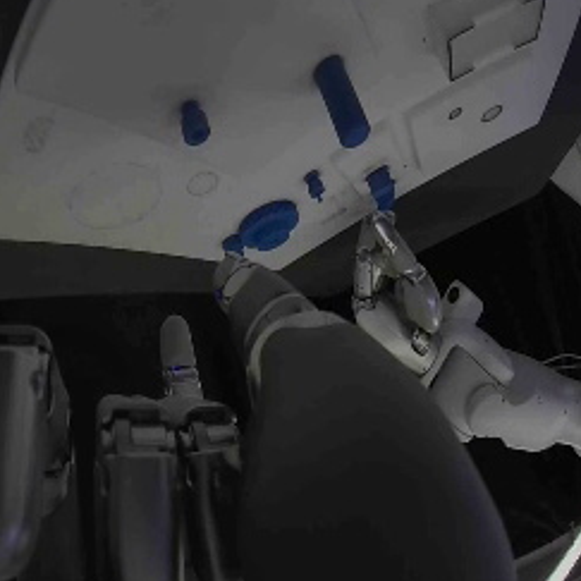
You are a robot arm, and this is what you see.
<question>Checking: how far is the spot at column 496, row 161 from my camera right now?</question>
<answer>About 39.7 centimetres.</answer>
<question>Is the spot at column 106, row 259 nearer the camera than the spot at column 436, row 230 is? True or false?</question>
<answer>True.</answer>
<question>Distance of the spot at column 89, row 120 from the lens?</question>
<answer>About 13.7 centimetres.</answer>
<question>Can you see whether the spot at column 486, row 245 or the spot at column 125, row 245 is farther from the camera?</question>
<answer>The spot at column 486, row 245.</answer>
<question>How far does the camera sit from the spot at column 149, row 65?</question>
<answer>About 11.6 centimetres.</answer>
